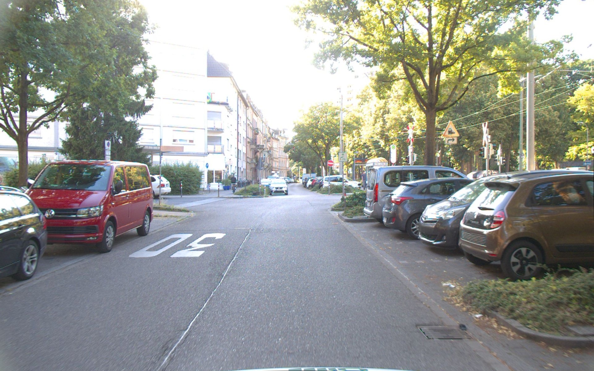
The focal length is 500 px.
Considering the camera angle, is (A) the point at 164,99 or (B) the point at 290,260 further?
(A) the point at 164,99

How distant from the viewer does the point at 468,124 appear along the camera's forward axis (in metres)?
49.5

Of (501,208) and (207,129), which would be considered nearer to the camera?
(501,208)

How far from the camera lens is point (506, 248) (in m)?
7.51

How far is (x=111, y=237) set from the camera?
35.7 ft

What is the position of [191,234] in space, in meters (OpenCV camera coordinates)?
(-3.05, 1.37, 13.82)

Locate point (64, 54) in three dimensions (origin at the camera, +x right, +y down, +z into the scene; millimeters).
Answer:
(-6524, -3368, 13753)

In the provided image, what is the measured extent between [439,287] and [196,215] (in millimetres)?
14851

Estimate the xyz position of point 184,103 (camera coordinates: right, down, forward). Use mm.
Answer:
(-13304, -8534, 56443)

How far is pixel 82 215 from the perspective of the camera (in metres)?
10.2

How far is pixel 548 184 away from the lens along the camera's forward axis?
306 inches

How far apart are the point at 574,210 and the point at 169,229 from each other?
11.3m

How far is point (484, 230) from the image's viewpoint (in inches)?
315

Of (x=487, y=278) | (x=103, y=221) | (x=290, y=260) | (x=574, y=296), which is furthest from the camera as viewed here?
(x=103, y=221)

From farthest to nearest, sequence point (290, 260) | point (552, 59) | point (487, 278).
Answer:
point (552, 59) → point (290, 260) → point (487, 278)

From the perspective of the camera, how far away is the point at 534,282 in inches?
242

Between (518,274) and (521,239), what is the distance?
55cm

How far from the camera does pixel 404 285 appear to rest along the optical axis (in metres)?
7.55

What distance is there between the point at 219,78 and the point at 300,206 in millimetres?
47450

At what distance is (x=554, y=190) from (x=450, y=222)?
2.40 m

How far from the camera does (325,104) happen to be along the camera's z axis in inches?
2638

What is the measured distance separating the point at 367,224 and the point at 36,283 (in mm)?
10406

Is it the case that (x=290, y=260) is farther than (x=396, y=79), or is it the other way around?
(x=396, y=79)
